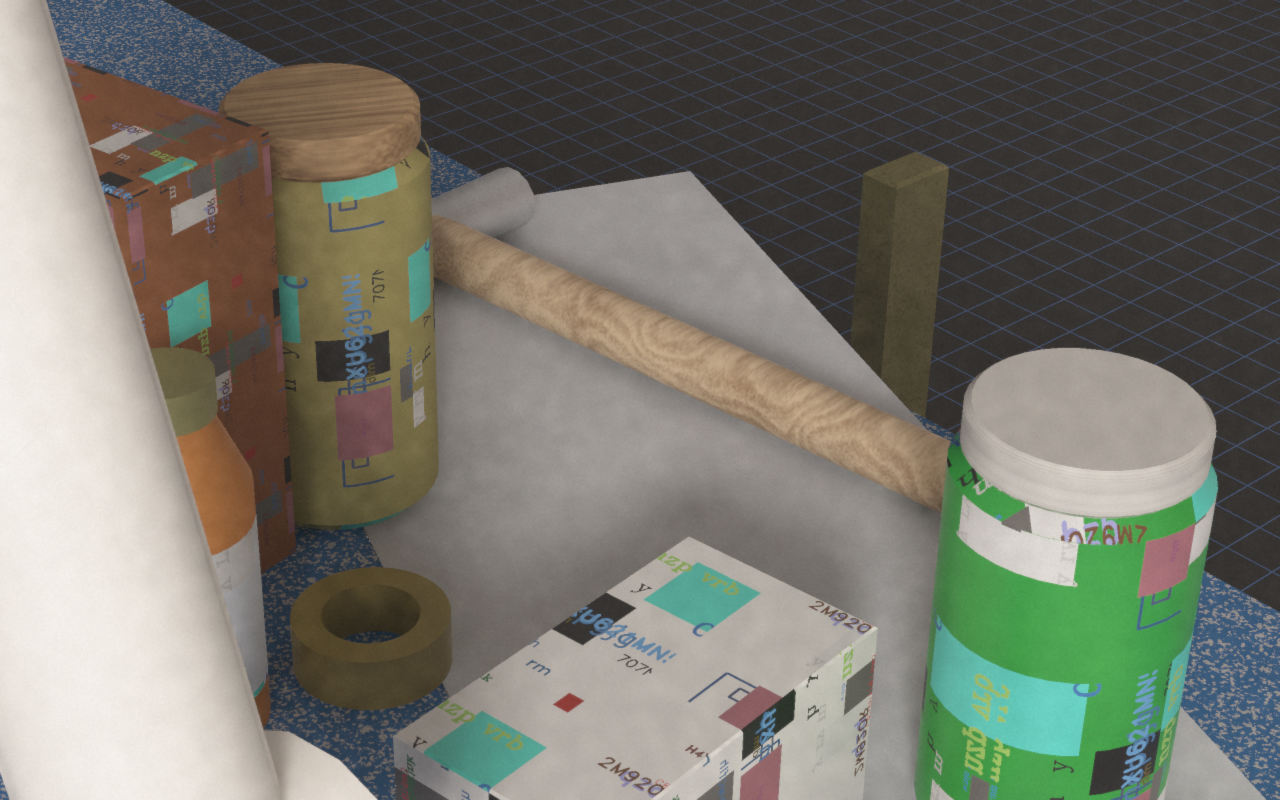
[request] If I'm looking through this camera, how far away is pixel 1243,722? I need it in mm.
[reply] 766 millimetres.
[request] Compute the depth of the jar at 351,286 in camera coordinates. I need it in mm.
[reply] 792 millimetres.
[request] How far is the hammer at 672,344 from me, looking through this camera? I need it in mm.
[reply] 919 millimetres.
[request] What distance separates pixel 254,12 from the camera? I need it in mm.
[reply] 3616 millimetres.
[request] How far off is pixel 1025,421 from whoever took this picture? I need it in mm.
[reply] 647 millimetres.
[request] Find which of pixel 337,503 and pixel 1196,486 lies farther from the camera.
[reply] Pixel 337,503.
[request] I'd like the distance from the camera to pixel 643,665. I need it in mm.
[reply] 675 millimetres.
